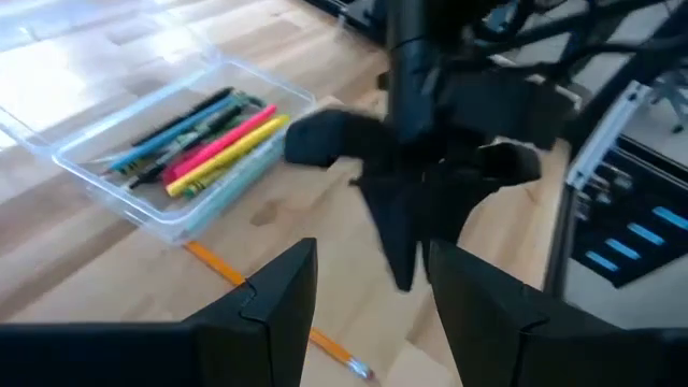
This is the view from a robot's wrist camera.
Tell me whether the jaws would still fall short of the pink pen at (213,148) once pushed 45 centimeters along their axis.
No.
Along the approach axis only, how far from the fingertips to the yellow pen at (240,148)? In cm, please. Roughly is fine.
23
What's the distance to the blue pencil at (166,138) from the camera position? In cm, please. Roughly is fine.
32
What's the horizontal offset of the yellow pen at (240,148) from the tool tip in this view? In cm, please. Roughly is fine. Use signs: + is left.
11
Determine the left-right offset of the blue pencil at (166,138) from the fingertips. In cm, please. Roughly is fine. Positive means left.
18
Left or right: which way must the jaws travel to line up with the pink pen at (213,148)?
left
